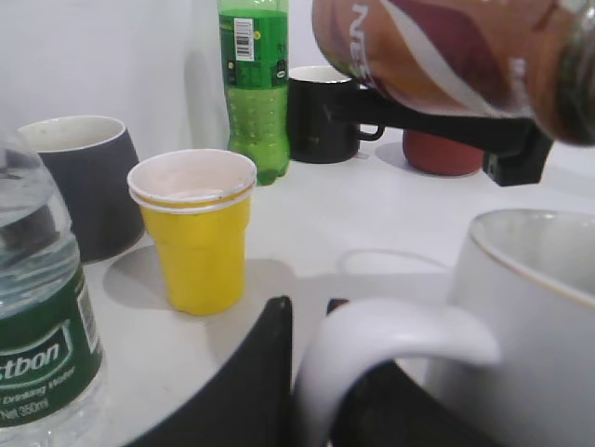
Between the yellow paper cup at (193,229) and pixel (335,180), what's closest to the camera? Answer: the yellow paper cup at (193,229)
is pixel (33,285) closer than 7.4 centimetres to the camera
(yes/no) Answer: no
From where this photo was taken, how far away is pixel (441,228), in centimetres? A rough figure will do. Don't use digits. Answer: thirty-seven centimetres
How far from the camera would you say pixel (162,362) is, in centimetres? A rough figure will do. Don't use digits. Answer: twenty-four centimetres
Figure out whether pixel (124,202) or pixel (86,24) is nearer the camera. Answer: pixel (124,202)
